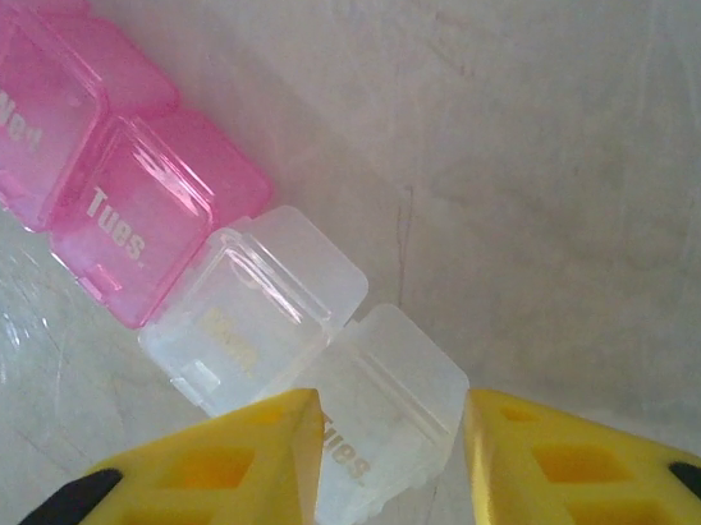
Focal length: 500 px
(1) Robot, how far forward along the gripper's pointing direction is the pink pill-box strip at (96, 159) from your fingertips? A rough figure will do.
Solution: About 2 cm, forward only.
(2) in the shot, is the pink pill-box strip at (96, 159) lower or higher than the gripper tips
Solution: The pink pill-box strip at (96, 159) is higher in the shot.
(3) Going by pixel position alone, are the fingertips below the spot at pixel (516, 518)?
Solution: No.
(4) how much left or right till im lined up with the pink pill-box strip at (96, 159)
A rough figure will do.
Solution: Roughly 6 cm left.
